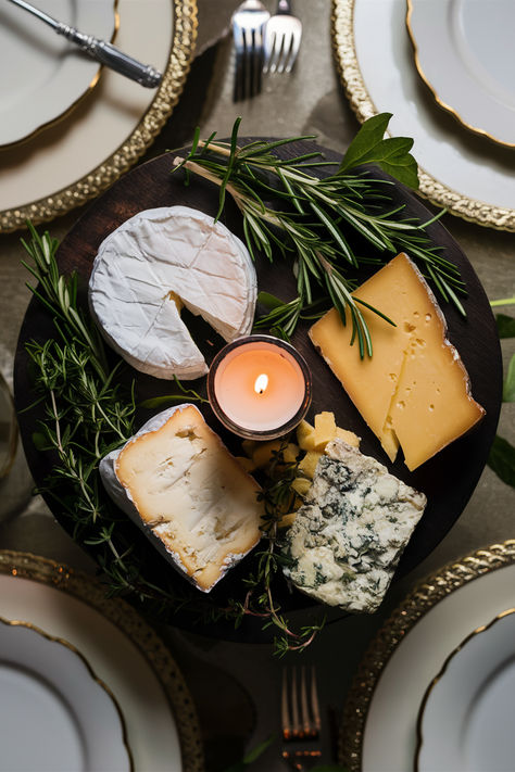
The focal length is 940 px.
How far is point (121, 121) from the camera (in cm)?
58.7
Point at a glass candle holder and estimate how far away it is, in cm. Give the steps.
Pixel: (259, 387)
Edges: (222, 349), (297, 425)
Apparent size = √((297 - 222)² + (425 - 349)²) = 107 px
Physical size ≈ 6.0 cm
Distance = focal length · physical size / apparent size = 940 · 6.0 / 107 = 52.7 cm
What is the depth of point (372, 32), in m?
0.595
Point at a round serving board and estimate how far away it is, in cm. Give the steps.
Pixel: (327, 389)
Edges: (58, 258), (484, 463)
Apparent size = √((484 - 58)² + (463 - 258)²) = 473 px
Physical size ≈ 27.4 cm
Distance = focal length · physical size / apparent size = 940 · 27.4 / 473 = 54.5 cm
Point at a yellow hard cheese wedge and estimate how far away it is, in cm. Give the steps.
Pixel: (401, 366)
Edges: (368, 279), (434, 453)
Apparent size = √((434 - 368)² + (453 - 279)²) = 186 px
Physical size ≈ 10.6 cm
Distance = focal length · physical size / apparent size = 940 · 10.6 / 186 = 53.6 cm
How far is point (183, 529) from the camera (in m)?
0.519
